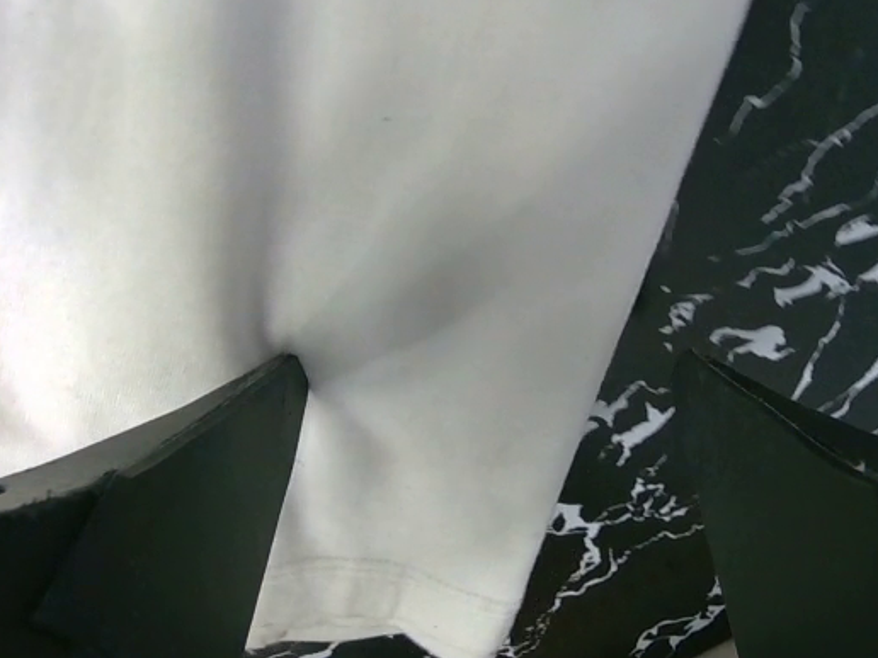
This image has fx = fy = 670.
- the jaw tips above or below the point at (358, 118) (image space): below
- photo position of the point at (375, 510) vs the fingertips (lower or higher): lower
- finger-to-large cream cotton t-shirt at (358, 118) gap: 6 centimeters
